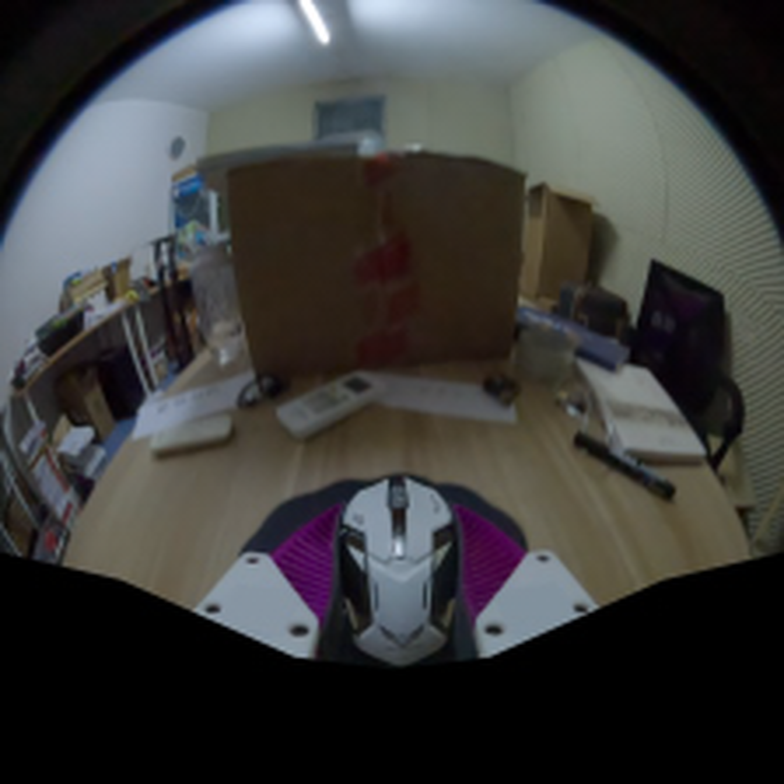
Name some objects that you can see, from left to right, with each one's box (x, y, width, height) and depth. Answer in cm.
1. white paper sheet: [133, 371, 119, 70]; 35.6 cm
2. clear plastic bottle: [189, 245, 56, 123]; 42.5 cm
3. cardboard box: [228, 154, 297, 224]; 35.9 cm
4. black cable: [238, 374, 49, 36]; 39.0 cm
5. white remote control: [276, 371, 106, 67]; 36.0 cm
6. white paper sheet: [374, 374, 144, 50]; 37.5 cm
7. clear plastic cup: [514, 326, 60, 66]; 40.6 cm
8. cardboard box: [522, 182, 70, 119]; 156.7 cm

